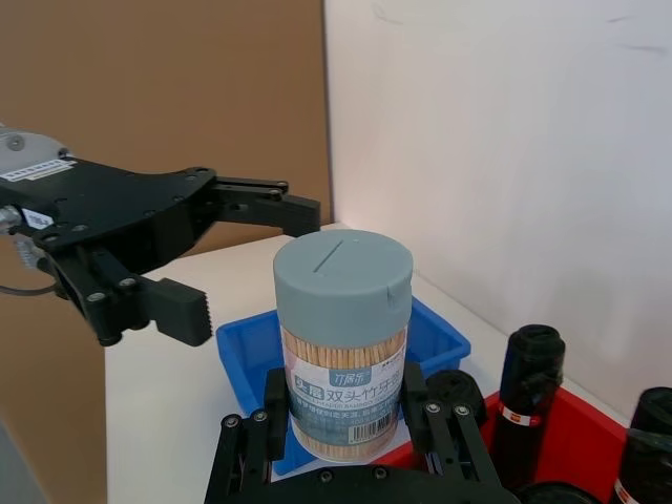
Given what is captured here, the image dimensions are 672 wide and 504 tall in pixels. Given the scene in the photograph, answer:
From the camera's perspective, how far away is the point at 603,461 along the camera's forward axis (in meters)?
0.349

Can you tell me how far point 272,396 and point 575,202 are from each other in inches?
16.03

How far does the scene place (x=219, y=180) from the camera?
215 mm

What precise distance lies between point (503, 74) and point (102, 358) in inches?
32.13

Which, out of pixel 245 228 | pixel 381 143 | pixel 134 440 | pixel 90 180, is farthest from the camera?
pixel 245 228

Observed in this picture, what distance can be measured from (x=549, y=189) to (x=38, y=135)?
0.459m

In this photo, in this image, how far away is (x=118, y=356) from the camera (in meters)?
0.551

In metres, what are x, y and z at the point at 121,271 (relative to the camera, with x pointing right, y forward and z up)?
(-0.074, 0.142, -0.007)

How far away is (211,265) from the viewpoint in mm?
774

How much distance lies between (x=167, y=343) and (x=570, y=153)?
546 millimetres

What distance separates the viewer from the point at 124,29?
0.633 m

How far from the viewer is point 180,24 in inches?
26.18

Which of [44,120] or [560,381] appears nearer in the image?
[560,381]

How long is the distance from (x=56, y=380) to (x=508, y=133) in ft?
2.808

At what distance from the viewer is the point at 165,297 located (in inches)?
5.29

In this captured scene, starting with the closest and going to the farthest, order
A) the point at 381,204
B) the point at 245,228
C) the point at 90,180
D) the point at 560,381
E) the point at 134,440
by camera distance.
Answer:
the point at 90,180, the point at 560,381, the point at 134,440, the point at 381,204, the point at 245,228

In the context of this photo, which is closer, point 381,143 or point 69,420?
point 381,143

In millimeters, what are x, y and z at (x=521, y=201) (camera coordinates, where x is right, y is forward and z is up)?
(222, 489, 61)

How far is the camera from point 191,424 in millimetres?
446

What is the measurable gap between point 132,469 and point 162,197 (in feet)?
1.135

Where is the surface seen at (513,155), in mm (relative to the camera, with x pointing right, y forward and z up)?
(211, 483, 113)

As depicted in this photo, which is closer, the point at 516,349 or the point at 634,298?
the point at 516,349

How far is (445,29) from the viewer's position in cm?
52.6
